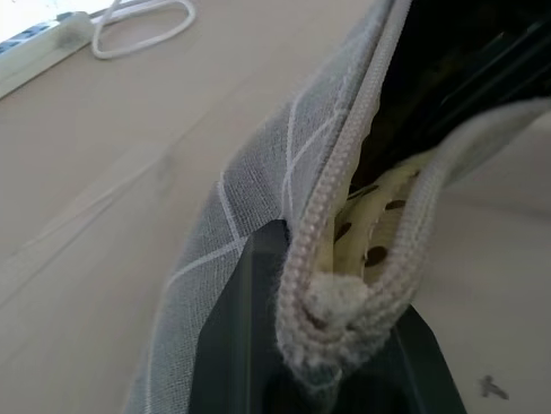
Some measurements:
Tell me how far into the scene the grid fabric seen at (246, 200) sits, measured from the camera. Roughly 11.0 centimeters
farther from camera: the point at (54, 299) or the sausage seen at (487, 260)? I can't tell, because I don't see any sausage.
